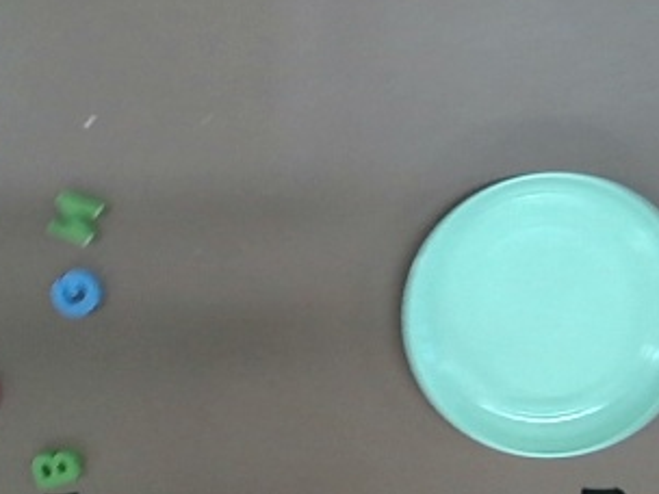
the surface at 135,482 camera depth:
632 mm
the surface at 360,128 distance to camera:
573 mm
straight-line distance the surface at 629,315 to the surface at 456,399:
134 mm
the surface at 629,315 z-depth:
573 mm
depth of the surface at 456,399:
584 mm
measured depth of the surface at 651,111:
552 mm
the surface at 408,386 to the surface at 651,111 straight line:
255 mm
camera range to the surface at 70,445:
631 mm
